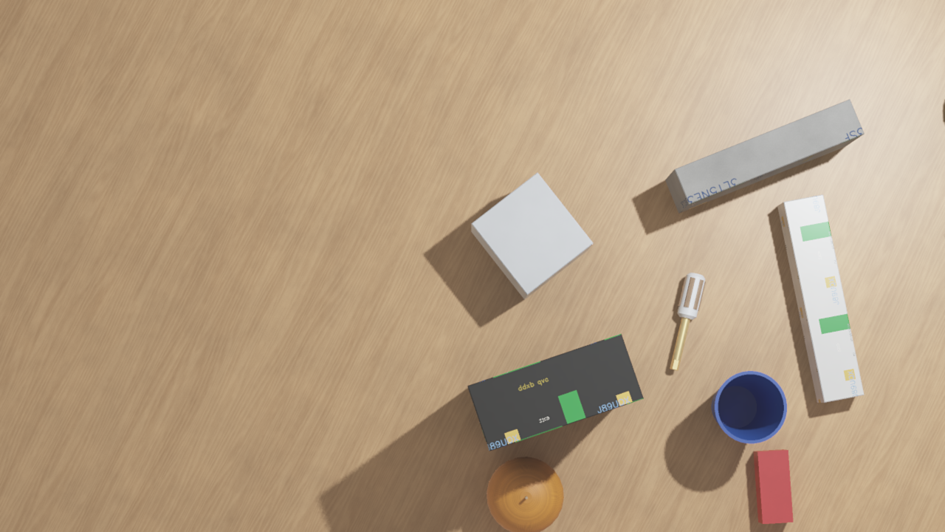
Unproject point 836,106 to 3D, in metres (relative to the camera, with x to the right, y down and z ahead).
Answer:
(0.352, -0.154, 1.738)

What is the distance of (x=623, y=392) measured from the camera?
1588 mm

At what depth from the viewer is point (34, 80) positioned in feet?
5.99

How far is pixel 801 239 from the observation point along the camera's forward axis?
1777 mm

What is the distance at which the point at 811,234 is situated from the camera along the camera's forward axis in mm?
1777

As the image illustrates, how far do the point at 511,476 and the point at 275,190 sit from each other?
37.7cm

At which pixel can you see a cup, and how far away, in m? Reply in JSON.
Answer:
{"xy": [750, 407], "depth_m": 1.798}

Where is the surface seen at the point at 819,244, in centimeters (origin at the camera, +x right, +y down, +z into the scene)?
(34.4, -2.1, 177.7)

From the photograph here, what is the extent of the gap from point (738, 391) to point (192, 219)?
0.58m

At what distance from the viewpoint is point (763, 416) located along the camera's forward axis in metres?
1.77

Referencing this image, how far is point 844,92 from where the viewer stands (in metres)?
1.83

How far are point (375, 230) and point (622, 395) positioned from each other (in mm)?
357

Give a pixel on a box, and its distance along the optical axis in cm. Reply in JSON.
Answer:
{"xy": [555, 392], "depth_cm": 158.8}

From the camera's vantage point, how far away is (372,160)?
1.82m

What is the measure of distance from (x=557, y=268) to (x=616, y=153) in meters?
0.16

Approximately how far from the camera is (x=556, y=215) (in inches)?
68.23
